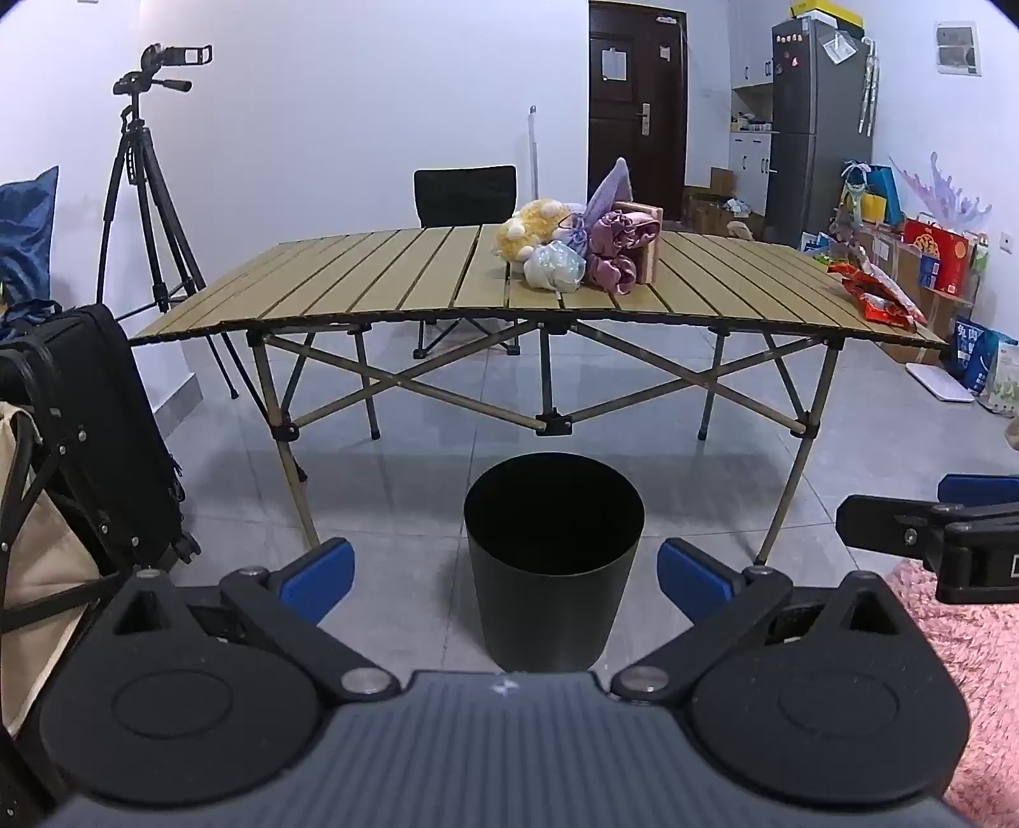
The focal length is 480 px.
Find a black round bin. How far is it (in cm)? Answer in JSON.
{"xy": [553, 561], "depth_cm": 73.4}
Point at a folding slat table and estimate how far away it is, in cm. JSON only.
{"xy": [382, 281], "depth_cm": 60.4}
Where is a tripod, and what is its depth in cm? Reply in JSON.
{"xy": [162, 192], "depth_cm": 72.3}
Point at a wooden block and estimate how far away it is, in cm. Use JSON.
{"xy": [649, 256], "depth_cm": 55.6}
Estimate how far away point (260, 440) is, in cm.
117.1
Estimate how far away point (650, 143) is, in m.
3.675
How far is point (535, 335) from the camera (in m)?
1.683
